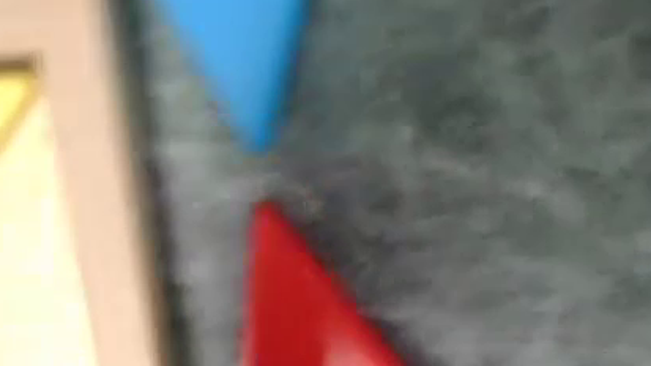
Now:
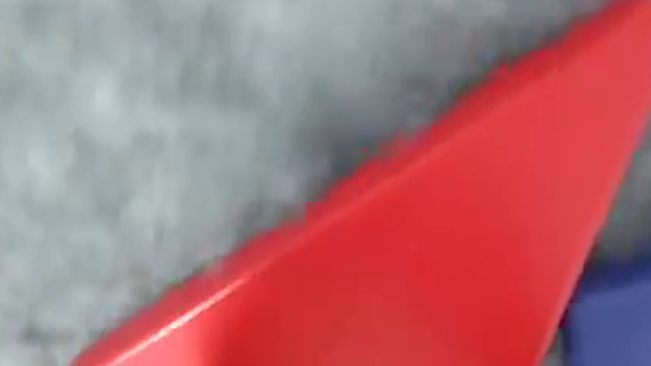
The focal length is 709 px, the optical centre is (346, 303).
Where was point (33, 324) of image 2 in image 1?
out of view
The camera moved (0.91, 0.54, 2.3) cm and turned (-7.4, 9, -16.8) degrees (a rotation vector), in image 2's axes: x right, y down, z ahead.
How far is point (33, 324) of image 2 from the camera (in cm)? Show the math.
Match in image 1: out of view, so can't triangulate
Depth by eye ≈ 11.0 cm
